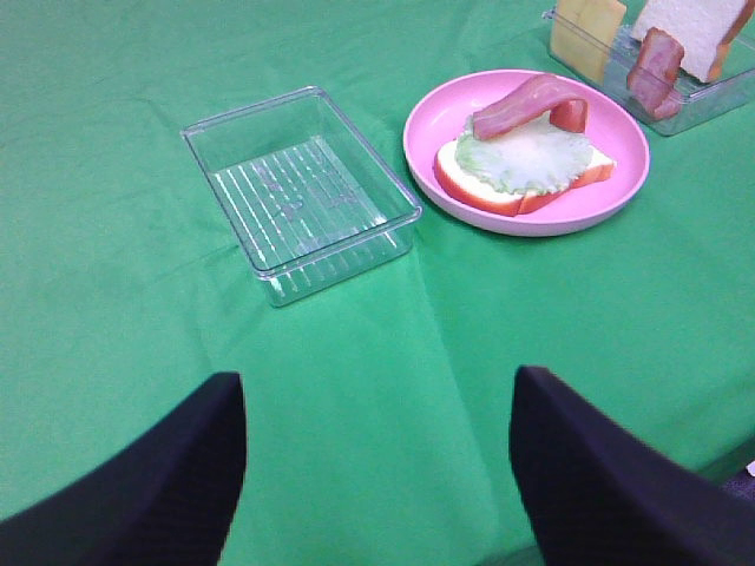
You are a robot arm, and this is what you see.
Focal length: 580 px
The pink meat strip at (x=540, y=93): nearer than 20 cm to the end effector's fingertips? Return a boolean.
false
